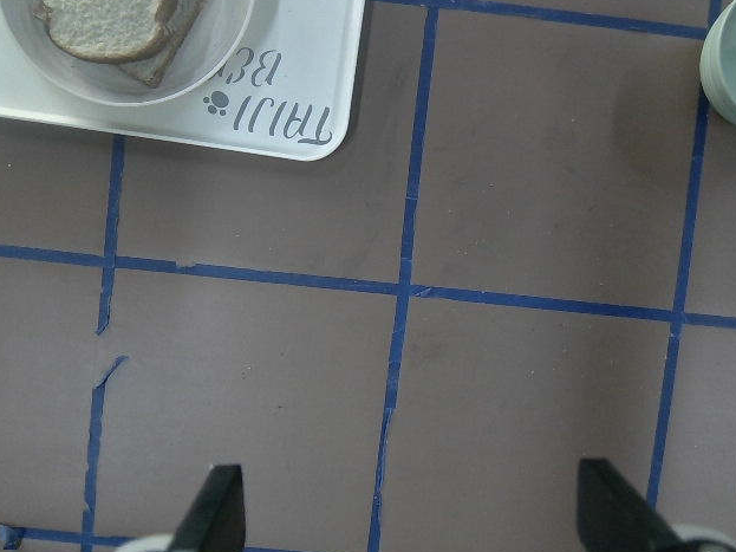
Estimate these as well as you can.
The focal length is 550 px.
Q1. What's the camera's distance to the spot at [69, 216], in inches? A rough figure will do. Leave out the unit.
A1. 18

Q2. distance the spot at [559, 188] and the spot at [69, 216]
Give it in inches. A rough figure will do. Leave out the unit.
A2. 16

Q3. So how far is the spot at [134, 77] from the spot at [25, 150], in inches? A rough figure will do. Leave out the unit.
A3. 4

Q4. What's the length of the vector from the spot at [610, 174] to the spot at [32, 286], in inches? A rough figure will do. Leave out the unit.
A4. 19

